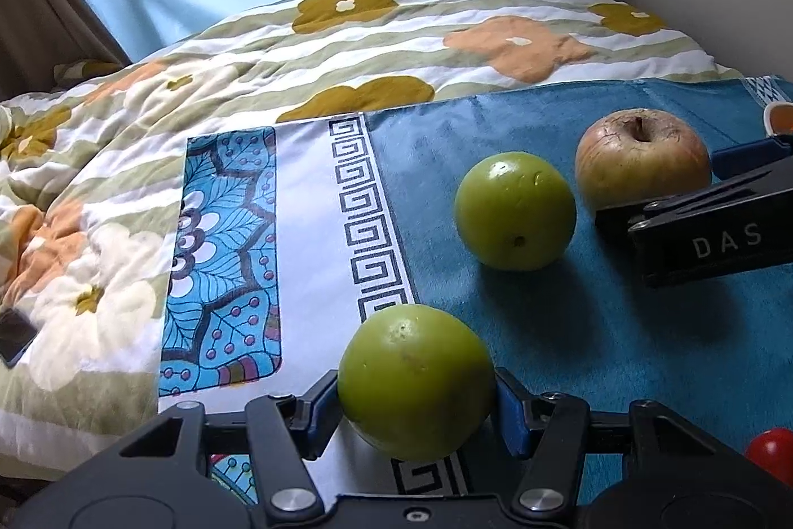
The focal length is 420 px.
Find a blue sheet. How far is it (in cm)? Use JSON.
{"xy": [749, 354], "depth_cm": 16.2}
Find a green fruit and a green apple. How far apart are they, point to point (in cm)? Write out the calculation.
Green fruit: at (417, 382), depth ≈ 11.5 cm
Green apple: at (514, 208), depth ≈ 16.8 cm
Difference across the image ≈ 7.0 cm
Depth difference = 16.8 − 11.5 = 5.3 cm
Total distance = √(difference across the image² + depth difference²) = √(7.0² + 5.3²) = 8.8 cm
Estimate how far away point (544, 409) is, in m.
0.104
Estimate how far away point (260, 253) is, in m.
0.216
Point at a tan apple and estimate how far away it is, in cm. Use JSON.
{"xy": [633, 155], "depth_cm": 16.7}
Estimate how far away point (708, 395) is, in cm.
15.4
